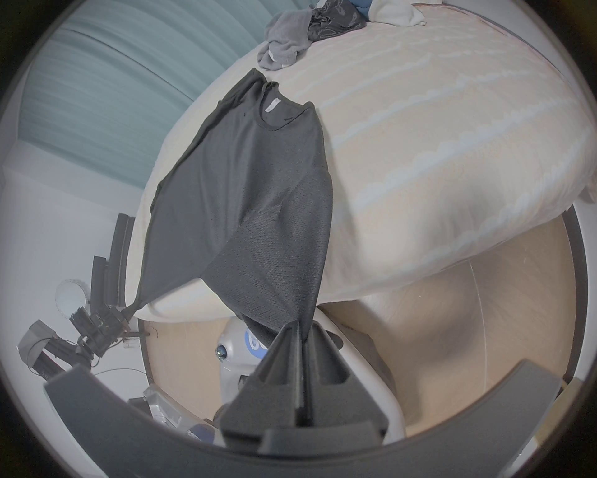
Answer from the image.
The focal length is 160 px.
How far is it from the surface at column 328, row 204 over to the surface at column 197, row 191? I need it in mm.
Around 272 millimeters.
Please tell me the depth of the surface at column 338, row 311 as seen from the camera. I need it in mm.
Around 501 millimeters.
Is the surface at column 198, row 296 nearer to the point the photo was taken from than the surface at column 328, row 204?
No.
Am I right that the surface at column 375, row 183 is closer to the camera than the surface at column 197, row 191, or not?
Yes.
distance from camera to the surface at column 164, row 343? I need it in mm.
Around 1111 millimeters.
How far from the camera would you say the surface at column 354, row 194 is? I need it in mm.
Around 137 millimeters.
